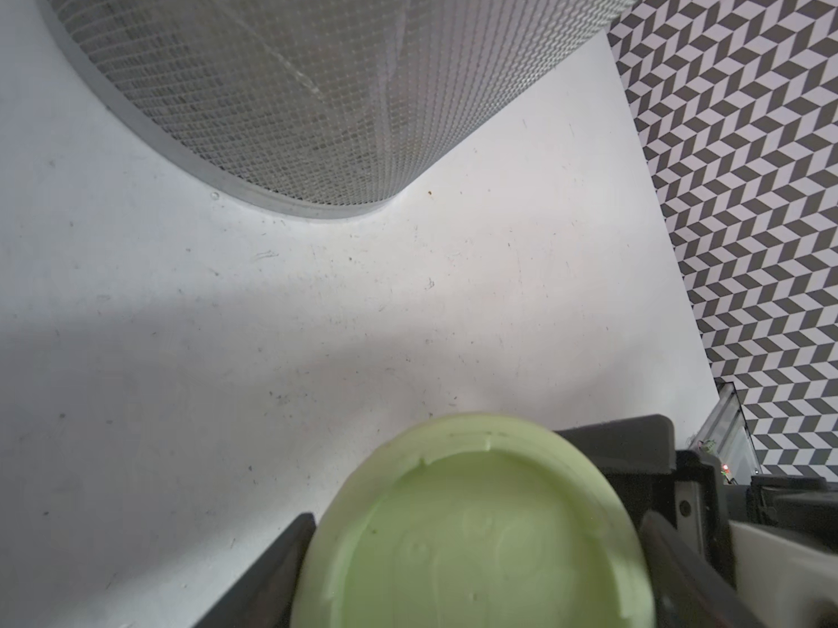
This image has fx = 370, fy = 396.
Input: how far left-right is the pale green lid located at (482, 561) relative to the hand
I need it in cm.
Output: Roughly 0.5 centimeters right.
